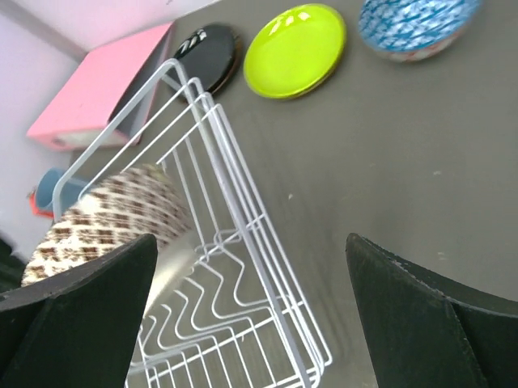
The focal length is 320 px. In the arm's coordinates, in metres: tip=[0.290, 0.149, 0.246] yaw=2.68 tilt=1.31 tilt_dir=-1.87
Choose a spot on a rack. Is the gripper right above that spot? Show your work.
Rack: at (238, 326)
Where the gripper would land: (366, 288)
Gap right in the picture ≈ -0.163 m
Gap up in the picture ≈ -0.039 m
Picture right, in the arm's axes = (cos(yaw), sin(yaw)) = (cos(2.68), sin(2.68)) = (-0.895, 0.445)
Picture up, in the arm's axes = (-sin(yaw), cos(yaw)) = (-0.445, -0.895)
Move = gap right · picture right + gap up · picture up = -0.163 · (-0.895, 0.445) + (-0.039) · (-0.445, -0.895) = (0.163, -0.038) m
Goal = tip + move = (0.290, 0.149) + (0.163, -0.038) = (0.453, 0.111) m
Length of the move = √(0.163² + (-0.038)²) = 0.167 m
Lined up (within 0.02 m)? 0.167 ≥ 0.02, so no
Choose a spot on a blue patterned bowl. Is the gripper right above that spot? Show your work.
Blue patterned bowl: at (407, 30)
Where the gripper would land: (366, 288)
Gap right in the picture ≈ 0.092 m
Gap up in the picture ≈ 0.289 m
Picture right, in the arm's axes = (cos(yaw), sin(yaw)) = (cos(2.68), sin(2.68)) = (-0.895, 0.445)
Picture up, in the arm's axes = (-sin(yaw), cos(yaw)) = (-0.445, -0.895)
Move = gap right · picture right + gap up · picture up = 0.092 · (-0.895, 0.445) + 0.289 · (-0.445, -0.895) = (-0.211, -0.218) m
Goal = tip + move = (0.290, 0.149) + (-0.211, -0.218) = (0.079, -0.069) m
Length of the move = √((-0.211)² + (-0.218)²) = 0.303 m
Lined up (within 0.02 m)? 0.303 ≥ 0.02, so no
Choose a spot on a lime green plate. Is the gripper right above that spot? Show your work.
Lime green plate: at (297, 48)
Where the gripper would land: (366, 288)
Gap right in the picture ≈ -0.051 m
Gap up in the picture ≈ 0.341 m
Picture right, in the arm's axes = (cos(yaw), sin(yaw)) = (cos(2.68), sin(2.68)) = (-0.895, 0.445)
Picture up, in the arm's axes = (-sin(yaw), cos(yaw)) = (-0.445, -0.895)
Move = gap right · picture right + gap up · picture up = -0.051 · (-0.895, 0.445) + 0.341 · (-0.445, -0.895) = (-0.106, -0.328) m
Goal = tip + move = (0.290, 0.149) + (-0.106, -0.328) = (0.184, -0.179) m
Length of the move = √((-0.106)² + (-0.328)²) = 0.345 m
Lined up (within 0.02 m)? 0.345 ≥ 0.02, so no
